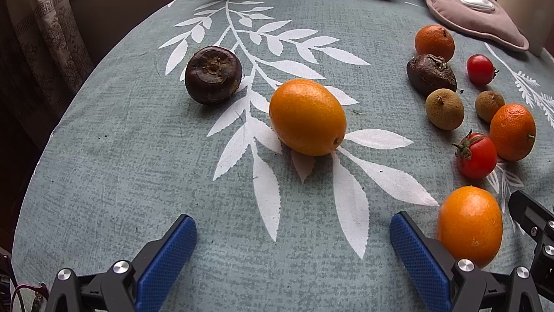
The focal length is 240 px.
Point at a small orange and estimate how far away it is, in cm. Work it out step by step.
Location: (306, 117)
Edge pixels: (275, 90), (339, 144)
Size in pixels = √((339 − 275)² + (144 − 90)²) = 84 px
True size ≈ 4.2 cm
Depth = focal length × true size / size in pixels = 240 × 4.2 / 84 = 12.0 cm
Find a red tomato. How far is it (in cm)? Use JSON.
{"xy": [476, 151], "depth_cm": 10.5}
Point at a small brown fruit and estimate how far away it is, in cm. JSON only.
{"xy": [444, 106], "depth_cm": 12.7}
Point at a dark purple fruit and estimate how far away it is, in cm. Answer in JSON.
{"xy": [212, 78], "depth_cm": 14.9}
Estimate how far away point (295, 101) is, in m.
0.113
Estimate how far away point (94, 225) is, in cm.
10.5
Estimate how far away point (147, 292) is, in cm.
6.0
